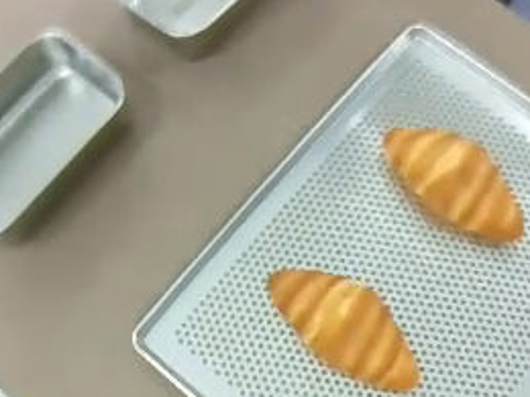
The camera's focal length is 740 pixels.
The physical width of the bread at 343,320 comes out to 6.8 cm.
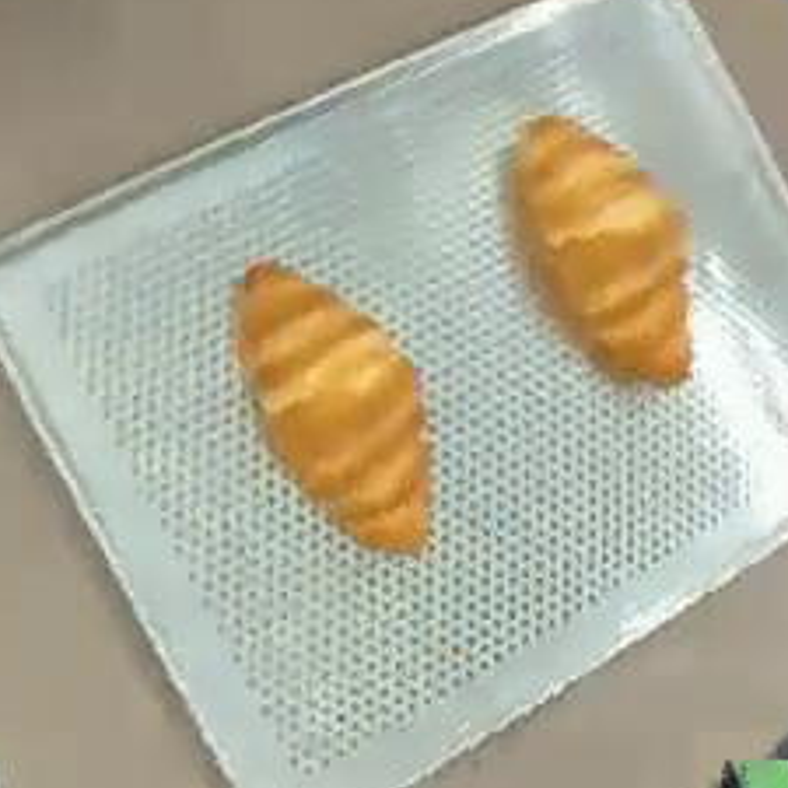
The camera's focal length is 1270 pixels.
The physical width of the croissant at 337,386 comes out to 7.1 cm.
